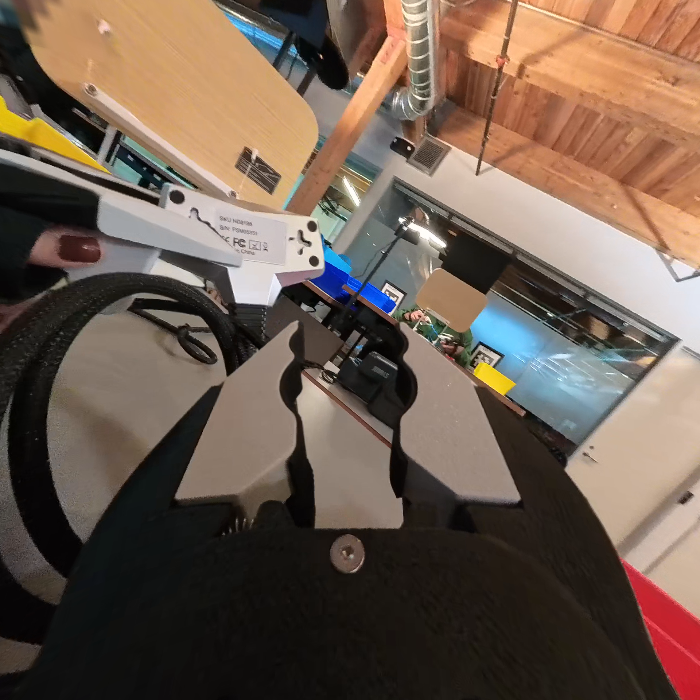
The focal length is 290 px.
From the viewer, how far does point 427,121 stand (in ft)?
11.907

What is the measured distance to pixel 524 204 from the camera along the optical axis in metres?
3.468

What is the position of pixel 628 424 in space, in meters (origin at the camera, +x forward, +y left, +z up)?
(3.224, -3.060, -0.823)

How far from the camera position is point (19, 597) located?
0.085m

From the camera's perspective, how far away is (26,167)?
106 mm

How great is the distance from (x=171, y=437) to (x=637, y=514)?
15.757 ft

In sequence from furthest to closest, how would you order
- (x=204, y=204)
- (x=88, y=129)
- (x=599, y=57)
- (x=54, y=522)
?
(x=599, y=57), (x=88, y=129), (x=204, y=204), (x=54, y=522)

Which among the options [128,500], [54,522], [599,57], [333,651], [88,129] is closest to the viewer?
[333,651]

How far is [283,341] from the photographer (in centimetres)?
11.6

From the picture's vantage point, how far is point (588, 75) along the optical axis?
2.184m

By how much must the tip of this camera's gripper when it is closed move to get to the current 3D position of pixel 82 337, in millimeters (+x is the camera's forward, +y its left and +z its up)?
(79, 211, -4)

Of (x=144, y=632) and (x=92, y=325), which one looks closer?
(x=144, y=632)

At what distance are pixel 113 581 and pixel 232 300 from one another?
14.6 cm

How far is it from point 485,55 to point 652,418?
153.31 inches

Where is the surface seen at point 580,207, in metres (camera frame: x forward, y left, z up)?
(3.258, -2.554, 1.575)

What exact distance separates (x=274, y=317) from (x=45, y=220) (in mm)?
502

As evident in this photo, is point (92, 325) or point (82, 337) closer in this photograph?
point (82, 337)

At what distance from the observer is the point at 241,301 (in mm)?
175

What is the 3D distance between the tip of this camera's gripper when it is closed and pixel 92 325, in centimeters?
24.3

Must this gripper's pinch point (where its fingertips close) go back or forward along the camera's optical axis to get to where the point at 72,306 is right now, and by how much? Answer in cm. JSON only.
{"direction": "back", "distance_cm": 5.8}

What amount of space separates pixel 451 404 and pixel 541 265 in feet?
13.767

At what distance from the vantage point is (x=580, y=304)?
3.391 meters

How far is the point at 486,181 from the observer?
3.583m

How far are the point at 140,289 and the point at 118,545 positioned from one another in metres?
0.100

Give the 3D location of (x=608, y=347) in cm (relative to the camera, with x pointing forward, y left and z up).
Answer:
(330.6, -291.1, 2.7)

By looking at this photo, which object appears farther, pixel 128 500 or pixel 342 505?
pixel 342 505

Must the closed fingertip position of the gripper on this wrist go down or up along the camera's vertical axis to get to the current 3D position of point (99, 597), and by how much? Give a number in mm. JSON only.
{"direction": "down", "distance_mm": 54}
